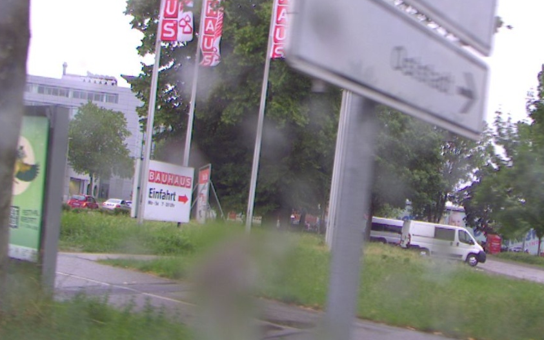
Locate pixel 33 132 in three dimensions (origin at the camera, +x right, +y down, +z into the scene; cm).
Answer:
(-286, -40, 833)

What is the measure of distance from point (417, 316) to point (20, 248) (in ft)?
19.3

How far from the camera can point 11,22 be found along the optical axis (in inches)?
223

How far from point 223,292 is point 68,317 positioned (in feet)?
17.4

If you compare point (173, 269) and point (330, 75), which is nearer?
point (330, 75)

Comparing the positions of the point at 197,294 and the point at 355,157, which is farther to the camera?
the point at 197,294

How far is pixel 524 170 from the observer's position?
29.3 feet

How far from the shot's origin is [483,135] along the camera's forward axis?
4013 millimetres

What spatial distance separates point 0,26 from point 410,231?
31.8 meters

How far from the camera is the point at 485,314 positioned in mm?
11323

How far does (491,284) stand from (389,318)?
601 centimetres

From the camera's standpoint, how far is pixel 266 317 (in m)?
9.51

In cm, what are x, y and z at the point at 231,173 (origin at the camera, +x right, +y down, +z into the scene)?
(-272, 29, 4636)

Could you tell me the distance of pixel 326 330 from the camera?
8.58 metres

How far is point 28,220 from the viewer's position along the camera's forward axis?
8.26 metres

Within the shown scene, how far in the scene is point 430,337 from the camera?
8978mm

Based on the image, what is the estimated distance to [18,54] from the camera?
5684 mm

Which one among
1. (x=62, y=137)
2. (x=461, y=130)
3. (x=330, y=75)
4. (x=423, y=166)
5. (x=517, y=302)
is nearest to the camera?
(x=330, y=75)

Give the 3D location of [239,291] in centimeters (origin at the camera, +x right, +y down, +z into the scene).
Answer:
(-57, 215, 1166)

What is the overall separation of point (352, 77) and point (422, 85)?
2.14ft

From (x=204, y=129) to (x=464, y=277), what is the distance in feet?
118

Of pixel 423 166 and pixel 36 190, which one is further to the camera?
pixel 423 166

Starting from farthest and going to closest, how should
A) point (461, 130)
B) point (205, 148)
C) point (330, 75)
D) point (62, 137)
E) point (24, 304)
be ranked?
point (205, 148), point (62, 137), point (24, 304), point (461, 130), point (330, 75)
